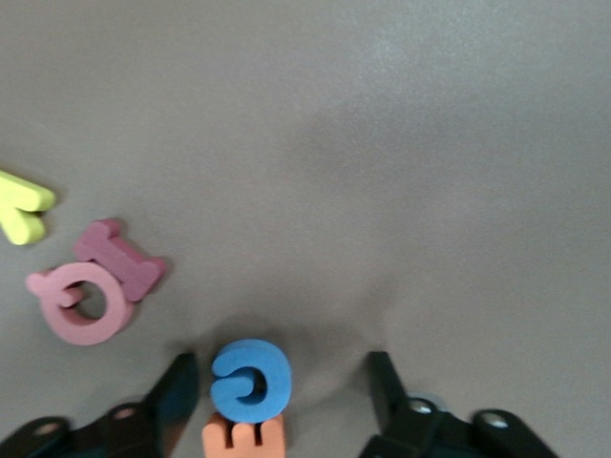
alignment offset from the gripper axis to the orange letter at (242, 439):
left: 1.4 cm and down: 1.7 cm
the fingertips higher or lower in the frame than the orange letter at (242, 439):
higher
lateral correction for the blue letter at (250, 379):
left
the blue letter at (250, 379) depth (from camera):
13.9 cm
